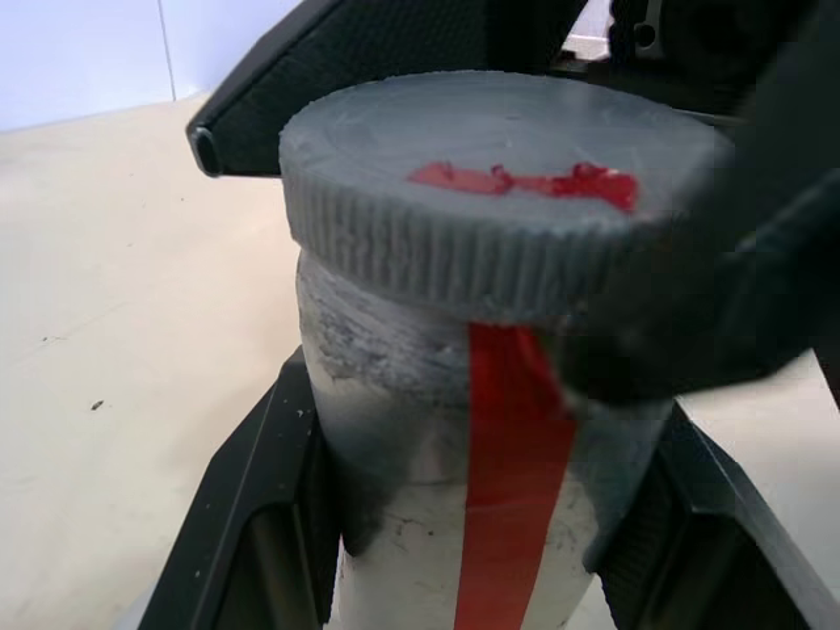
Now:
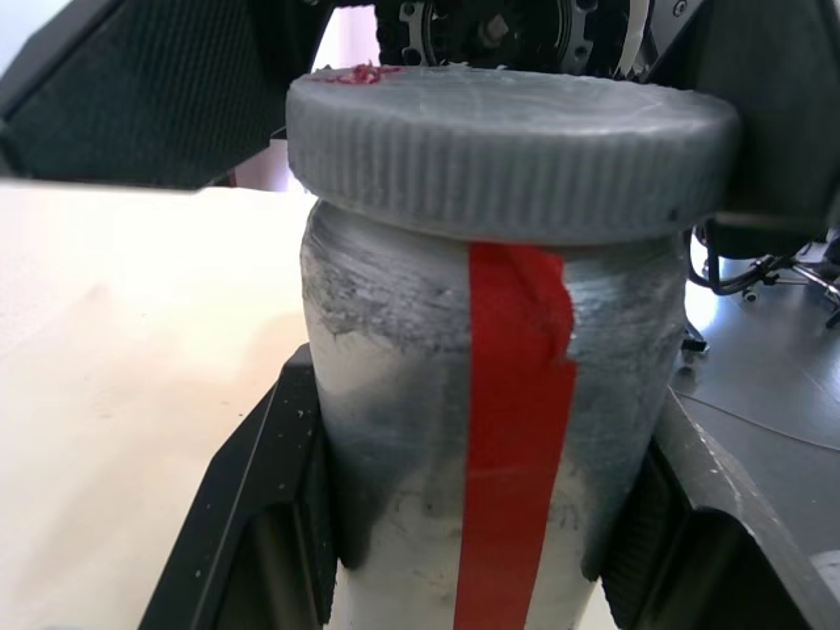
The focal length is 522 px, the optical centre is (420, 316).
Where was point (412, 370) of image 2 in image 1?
moved
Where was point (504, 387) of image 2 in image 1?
moved
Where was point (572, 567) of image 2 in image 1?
on the gripper
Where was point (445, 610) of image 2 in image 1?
moved
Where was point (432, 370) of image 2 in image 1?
moved
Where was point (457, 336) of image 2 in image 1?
moved
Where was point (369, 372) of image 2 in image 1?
moved
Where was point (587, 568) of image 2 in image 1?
on the gripper
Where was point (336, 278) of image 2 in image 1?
moved
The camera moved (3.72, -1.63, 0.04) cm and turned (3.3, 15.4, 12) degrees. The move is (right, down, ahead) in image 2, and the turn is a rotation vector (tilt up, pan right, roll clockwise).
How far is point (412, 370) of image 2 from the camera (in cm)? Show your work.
Same point in image 1: it moved, so can't triangulate
Estimated depth ≈ 5.5 cm
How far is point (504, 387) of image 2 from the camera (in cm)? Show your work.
Same point in image 1: it moved, so can't triangulate
Estimated depth ≈ 5.5 cm
